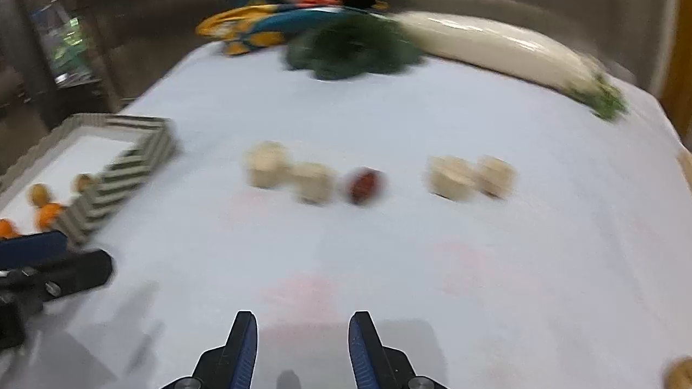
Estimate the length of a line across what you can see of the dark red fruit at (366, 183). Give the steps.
Real span: about 2.9 cm
Edge pixels: (349, 201), (379, 171)
Apparent span = sqrt((379 - 349)^2 + (201 - 171)^2) = 42 px
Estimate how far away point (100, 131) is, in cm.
36.2
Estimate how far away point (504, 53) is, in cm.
31.3
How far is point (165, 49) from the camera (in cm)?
82.7
